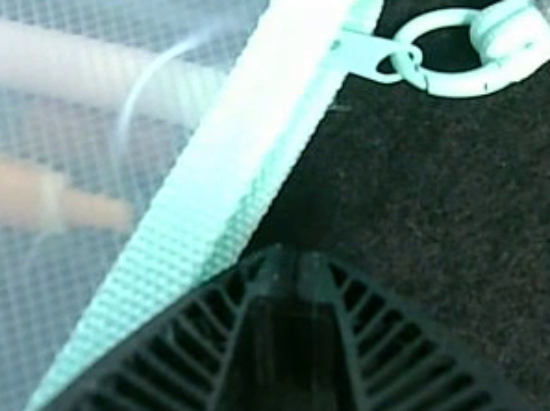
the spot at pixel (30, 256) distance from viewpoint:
15.8 cm.
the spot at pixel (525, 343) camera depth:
16.2 cm.
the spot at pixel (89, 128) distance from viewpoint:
16.0 cm.
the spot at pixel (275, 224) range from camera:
16.9 cm.
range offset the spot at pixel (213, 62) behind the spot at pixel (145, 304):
2.3 cm.
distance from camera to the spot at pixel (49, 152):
16.0 cm.
